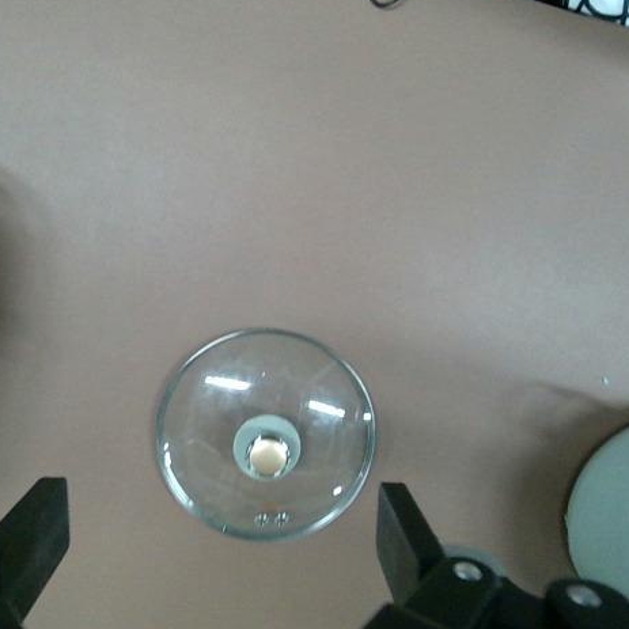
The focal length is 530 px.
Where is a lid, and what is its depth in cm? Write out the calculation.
Position in the image: (266, 421)
Endpoints: (158, 434), (374, 434)
Apparent span = 374 - 158 = 216 px
Actual span ≈ 24.0 cm
Distance = focal length × actual span / apparent span = 530 × 24.0 / 216 = 58.9 cm
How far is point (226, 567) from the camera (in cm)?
60.0
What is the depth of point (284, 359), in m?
0.578
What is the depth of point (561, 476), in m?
0.596
